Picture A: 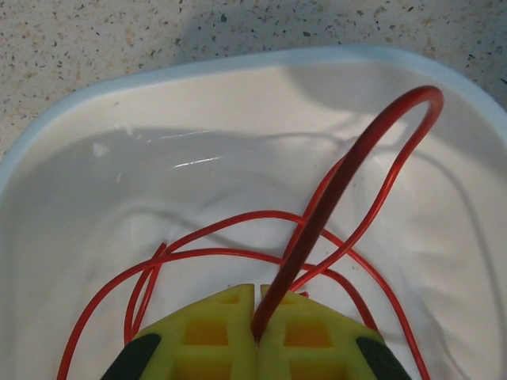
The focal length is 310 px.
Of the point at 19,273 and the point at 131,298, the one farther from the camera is the point at 131,298.
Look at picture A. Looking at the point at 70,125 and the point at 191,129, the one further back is the point at 191,129.
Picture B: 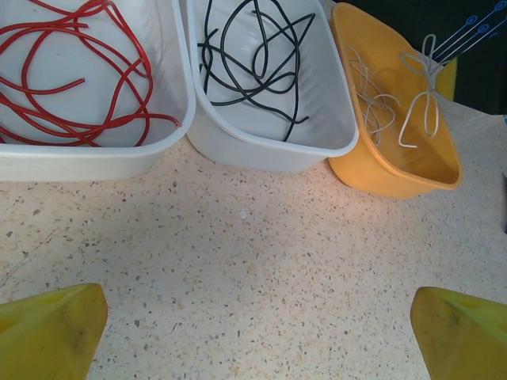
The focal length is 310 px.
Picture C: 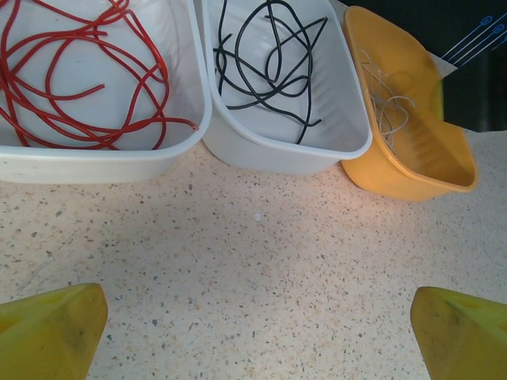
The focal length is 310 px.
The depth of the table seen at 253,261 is 25.3cm.
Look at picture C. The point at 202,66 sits 22.5cm from the camera.
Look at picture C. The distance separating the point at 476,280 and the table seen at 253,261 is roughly 30.2cm.
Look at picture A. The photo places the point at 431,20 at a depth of 14.9cm.
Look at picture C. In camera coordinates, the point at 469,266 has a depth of 37.7cm.
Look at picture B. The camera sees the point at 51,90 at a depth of 22.8cm.
